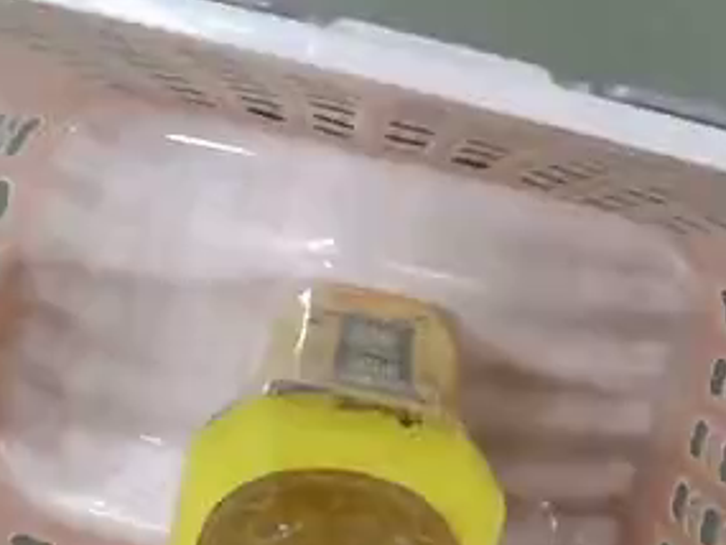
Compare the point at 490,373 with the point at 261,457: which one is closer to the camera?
point at 261,457
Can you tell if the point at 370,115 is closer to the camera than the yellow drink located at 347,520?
No
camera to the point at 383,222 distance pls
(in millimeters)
338
